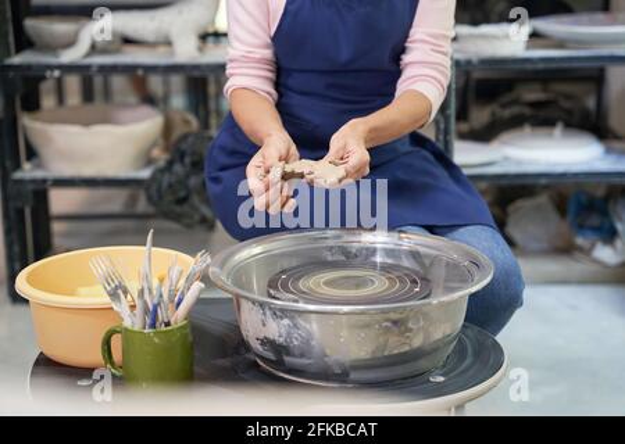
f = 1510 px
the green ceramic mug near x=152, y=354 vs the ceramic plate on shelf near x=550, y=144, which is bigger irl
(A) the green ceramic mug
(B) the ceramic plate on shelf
B
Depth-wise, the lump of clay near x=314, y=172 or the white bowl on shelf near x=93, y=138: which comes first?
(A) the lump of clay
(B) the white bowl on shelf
A
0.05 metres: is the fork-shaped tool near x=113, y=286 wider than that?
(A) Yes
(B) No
B
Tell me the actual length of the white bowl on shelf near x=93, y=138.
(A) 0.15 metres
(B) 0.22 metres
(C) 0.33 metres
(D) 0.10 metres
C
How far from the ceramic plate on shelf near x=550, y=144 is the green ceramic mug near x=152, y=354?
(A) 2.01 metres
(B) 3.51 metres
A
